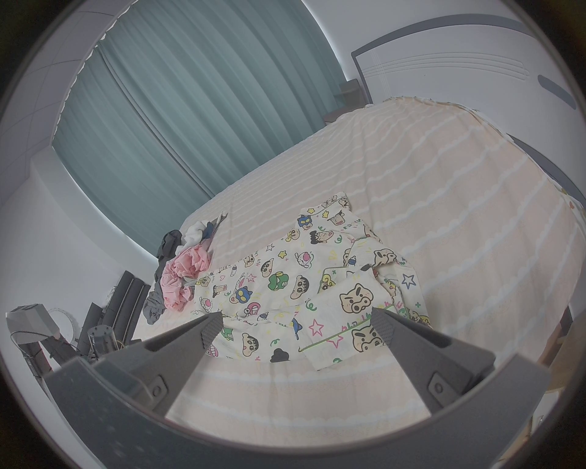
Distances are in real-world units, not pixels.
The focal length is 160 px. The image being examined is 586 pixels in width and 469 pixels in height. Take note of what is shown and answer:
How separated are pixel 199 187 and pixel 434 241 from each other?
186.1 cm

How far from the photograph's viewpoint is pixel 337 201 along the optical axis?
40.9cm

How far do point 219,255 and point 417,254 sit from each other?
62.3 centimetres

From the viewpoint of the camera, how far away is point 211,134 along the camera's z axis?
1203 millimetres

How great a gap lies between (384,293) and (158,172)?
6.755ft

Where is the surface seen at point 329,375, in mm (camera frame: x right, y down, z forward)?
(56, 214, 188)

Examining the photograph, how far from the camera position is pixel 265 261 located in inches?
16.18

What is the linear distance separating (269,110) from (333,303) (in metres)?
1.53

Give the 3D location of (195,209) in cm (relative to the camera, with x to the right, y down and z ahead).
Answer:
(-113.0, -29.5, 165.8)

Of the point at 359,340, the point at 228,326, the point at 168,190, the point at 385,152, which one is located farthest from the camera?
the point at 168,190

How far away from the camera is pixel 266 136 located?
130.2 centimetres

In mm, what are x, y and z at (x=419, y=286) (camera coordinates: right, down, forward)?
(204, 83, 204)

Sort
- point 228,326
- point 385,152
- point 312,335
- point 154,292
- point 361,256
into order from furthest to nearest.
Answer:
point 154,292 → point 385,152 → point 228,326 → point 361,256 → point 312,335

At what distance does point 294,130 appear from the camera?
130.1 cm

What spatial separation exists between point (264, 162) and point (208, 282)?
1296 millimetres

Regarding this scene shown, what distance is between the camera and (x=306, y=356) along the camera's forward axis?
20.5 cm

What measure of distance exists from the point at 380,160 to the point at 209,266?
28.05 inches

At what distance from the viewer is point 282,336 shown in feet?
0.84

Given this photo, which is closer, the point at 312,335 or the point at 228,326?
the point at 312,335

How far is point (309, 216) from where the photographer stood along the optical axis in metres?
0.44

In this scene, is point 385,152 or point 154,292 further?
point 154,292

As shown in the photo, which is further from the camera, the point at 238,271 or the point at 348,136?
the point at 348,136

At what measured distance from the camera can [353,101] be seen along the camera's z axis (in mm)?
1031
